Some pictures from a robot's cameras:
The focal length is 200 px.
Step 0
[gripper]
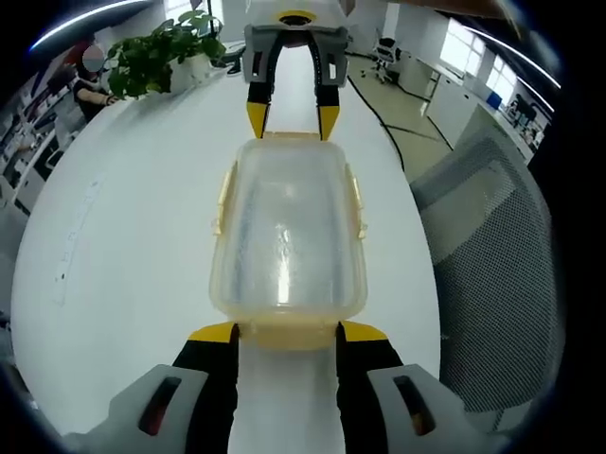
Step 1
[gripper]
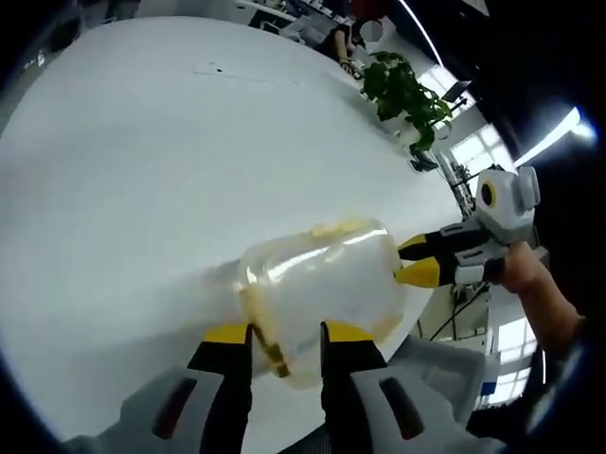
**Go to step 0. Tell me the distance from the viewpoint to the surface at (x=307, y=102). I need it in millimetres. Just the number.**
380

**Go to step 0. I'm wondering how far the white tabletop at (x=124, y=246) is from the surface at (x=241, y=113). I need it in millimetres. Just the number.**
325

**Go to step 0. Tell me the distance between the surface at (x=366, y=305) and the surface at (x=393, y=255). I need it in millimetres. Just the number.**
70

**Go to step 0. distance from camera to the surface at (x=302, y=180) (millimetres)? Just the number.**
205

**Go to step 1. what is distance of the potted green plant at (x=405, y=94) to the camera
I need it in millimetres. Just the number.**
453

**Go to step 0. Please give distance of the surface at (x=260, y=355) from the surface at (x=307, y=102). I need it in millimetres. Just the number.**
459

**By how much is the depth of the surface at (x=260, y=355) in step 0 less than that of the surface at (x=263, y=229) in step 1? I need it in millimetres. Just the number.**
51

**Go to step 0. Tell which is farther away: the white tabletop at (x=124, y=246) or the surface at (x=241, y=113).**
surface at (x=241, y=113)

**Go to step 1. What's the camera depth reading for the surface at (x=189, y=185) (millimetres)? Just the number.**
183

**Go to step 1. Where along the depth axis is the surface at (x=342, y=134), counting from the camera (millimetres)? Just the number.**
409

